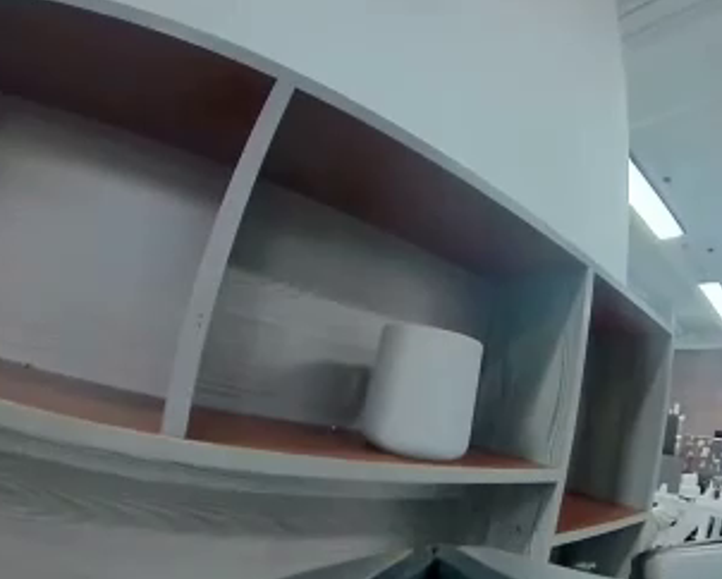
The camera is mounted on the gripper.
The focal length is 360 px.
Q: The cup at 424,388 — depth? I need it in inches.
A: 9.3
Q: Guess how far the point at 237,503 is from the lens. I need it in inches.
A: 11.0
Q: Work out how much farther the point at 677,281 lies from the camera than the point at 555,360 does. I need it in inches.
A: 103.8
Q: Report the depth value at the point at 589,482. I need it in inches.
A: 17.2
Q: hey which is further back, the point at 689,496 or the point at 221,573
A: point at 689,496
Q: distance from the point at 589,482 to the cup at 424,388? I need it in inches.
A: 17.2
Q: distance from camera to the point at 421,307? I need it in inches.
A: 15.2
